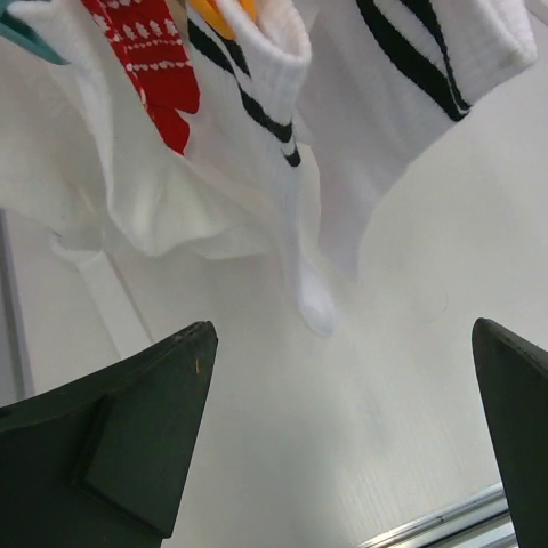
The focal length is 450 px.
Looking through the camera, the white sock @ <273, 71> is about 122 millimeters away.
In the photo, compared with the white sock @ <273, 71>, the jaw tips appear lower.
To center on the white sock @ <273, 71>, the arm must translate left.
